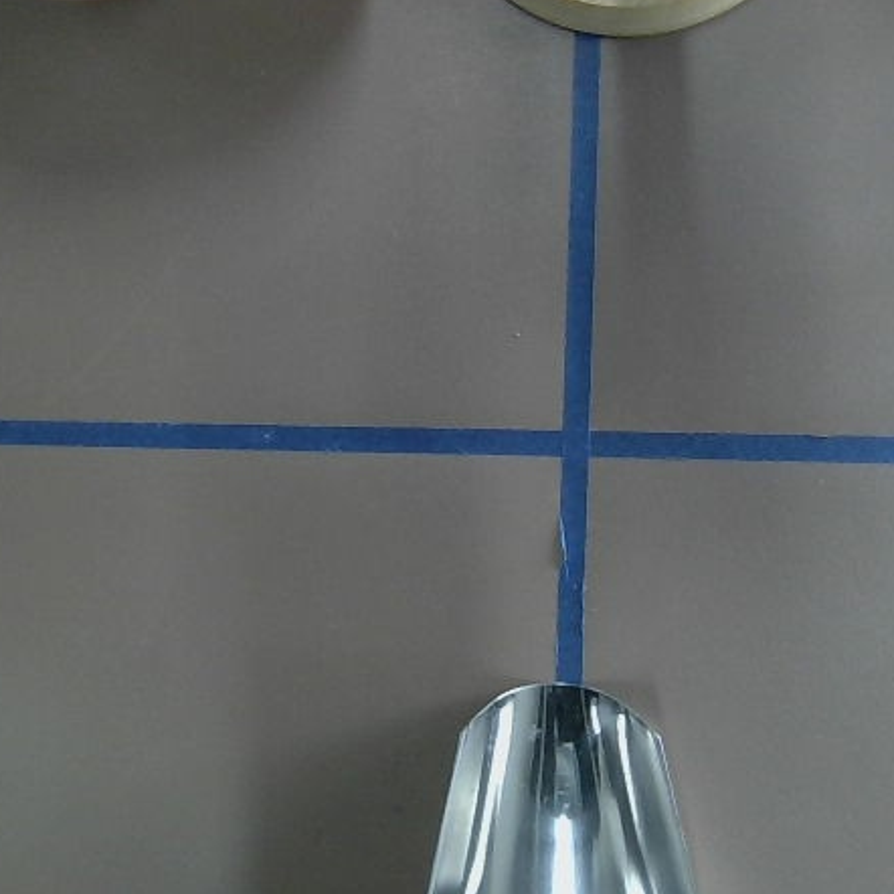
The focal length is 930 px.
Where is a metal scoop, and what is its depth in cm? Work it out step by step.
Location: (561, 864)
Edge pixels: (443, 825), (678, 825)
Size in pixels = 678 − 443 = 235 px
Real size ≈ 8.3 cm
Distance = focal length × real size / size in pixels = 930 × 8.3 / 235 = 32.8 cm
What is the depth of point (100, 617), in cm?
36.4
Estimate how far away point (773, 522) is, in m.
0.35
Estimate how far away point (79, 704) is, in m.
0.36
